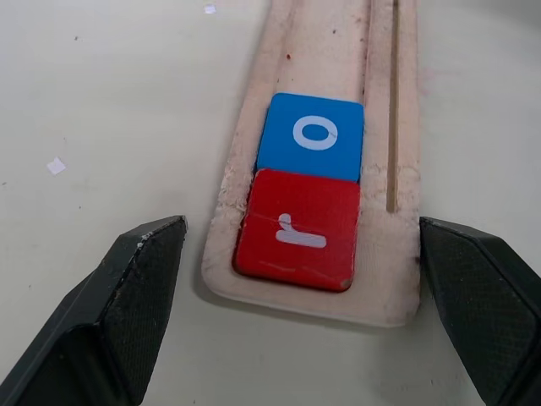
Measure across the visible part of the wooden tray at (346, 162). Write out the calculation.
True size ≈ 5.9 cm
Edge pixels: (227, 162), (418, 163)
Size in the image = √((418 − 227)² + (163 − 162)²) = 191 px
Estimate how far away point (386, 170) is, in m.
0.103
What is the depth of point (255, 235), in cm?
9.0
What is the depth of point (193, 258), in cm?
9.7
